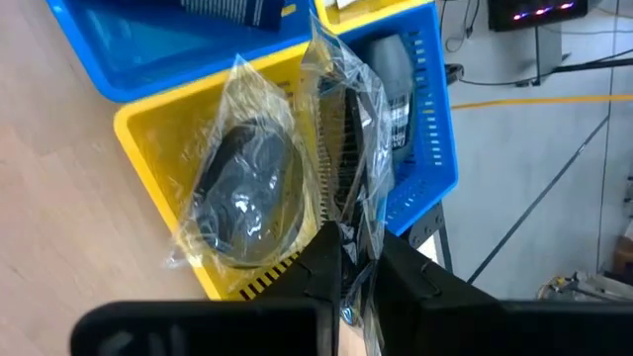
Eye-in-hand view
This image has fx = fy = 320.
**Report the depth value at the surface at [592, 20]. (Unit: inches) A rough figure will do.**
102

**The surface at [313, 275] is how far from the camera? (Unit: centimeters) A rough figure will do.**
7

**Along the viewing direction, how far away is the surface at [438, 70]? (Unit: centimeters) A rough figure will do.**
25

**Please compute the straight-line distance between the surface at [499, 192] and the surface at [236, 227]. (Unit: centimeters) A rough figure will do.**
258

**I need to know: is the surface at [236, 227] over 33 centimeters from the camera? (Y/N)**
N

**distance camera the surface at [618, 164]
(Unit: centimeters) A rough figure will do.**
427

